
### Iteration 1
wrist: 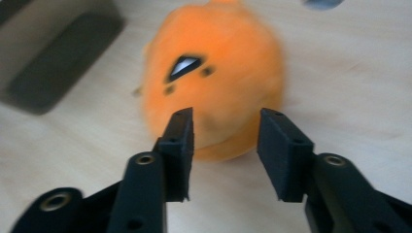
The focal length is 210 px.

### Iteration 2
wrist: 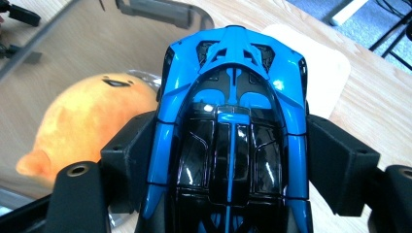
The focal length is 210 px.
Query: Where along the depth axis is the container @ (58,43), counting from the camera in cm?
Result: ~37.2 cm
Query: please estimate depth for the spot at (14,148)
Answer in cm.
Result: ~28.1 cm
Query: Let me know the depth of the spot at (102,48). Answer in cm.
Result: ~37.2 cm
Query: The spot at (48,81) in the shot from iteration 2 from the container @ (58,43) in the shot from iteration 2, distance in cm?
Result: ~8.1 cm
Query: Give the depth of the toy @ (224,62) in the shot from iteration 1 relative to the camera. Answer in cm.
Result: ~14.9 cm
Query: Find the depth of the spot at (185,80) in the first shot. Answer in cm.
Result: ~15.8 cm
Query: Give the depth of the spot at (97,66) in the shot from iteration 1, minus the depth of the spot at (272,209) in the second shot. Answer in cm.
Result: 22.9 cm
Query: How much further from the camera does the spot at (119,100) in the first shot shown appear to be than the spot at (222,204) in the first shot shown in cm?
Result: ~8.2 cm
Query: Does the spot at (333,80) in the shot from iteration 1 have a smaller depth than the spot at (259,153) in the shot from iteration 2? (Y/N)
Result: N
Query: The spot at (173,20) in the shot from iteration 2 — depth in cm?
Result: ~25.7 cm
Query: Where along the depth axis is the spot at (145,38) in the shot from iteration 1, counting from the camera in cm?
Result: ~31.1 cm
